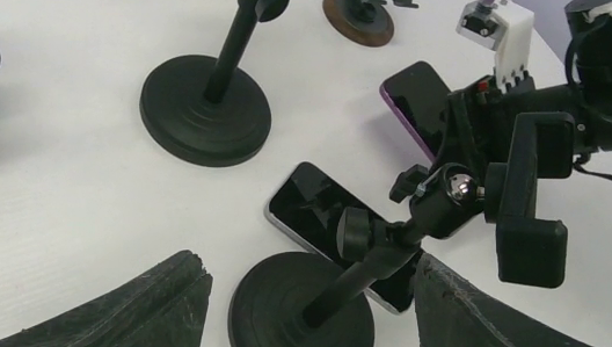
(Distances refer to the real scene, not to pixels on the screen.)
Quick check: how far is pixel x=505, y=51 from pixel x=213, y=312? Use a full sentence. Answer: A string stretched from pixel x=505, y=51 to pixel x=213, y=312 would measure 29 cm.
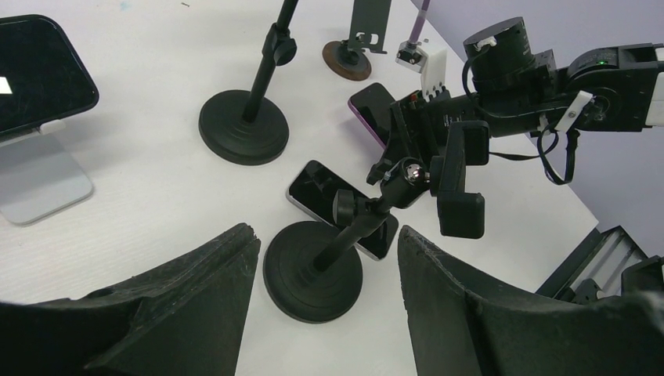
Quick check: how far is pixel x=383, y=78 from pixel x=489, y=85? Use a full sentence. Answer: A string stretched from pixel x=383, y=78 to pixel x=489, y=85 would measure 32 cm.
